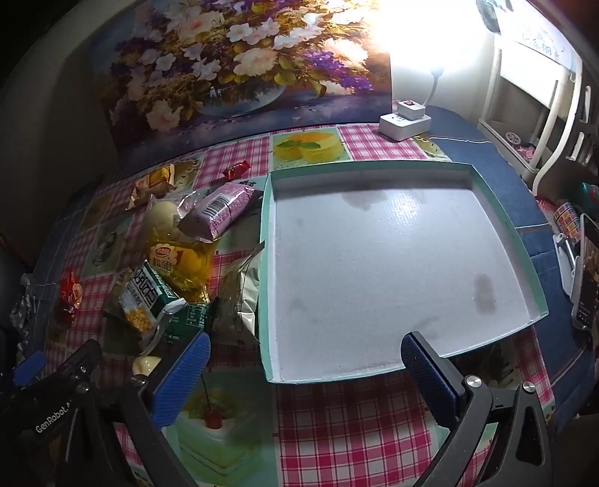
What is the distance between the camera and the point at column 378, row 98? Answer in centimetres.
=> Approx. 33 centimetres.
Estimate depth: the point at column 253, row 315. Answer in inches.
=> Approx. 7 inches.
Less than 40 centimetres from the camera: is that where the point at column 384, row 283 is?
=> Yes.
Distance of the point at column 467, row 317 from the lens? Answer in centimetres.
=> Approx. 18 centimetres.
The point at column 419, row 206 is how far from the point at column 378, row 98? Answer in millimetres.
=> Approx. 254 millimetres.
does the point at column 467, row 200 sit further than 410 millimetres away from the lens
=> No.
